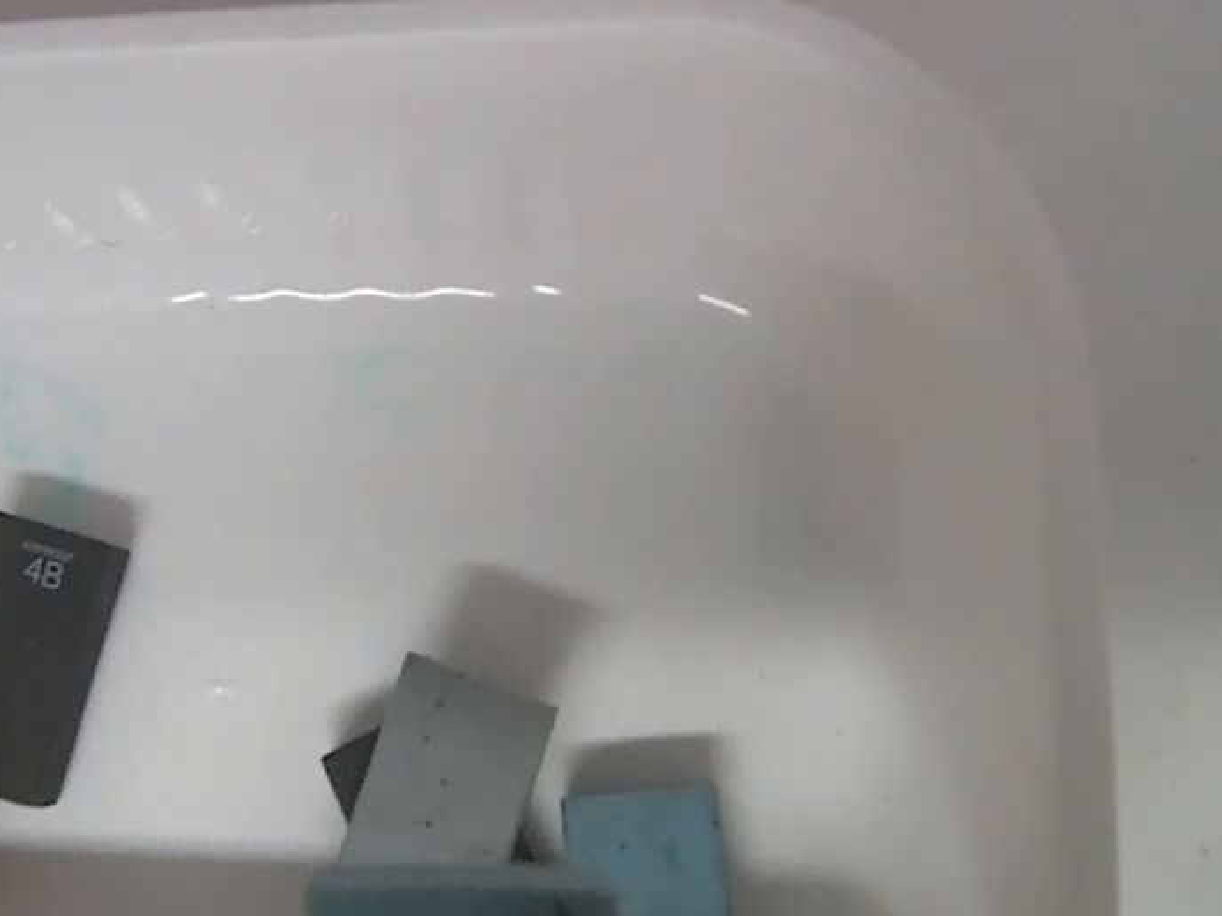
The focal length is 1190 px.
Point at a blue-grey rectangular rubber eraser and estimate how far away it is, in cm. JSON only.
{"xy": [446, 784], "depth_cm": 18.3}
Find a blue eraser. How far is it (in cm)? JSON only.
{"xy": [646, 835], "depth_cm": 18.7}
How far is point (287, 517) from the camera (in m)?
0.213
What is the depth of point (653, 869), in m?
0.186
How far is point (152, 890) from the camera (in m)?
0.207
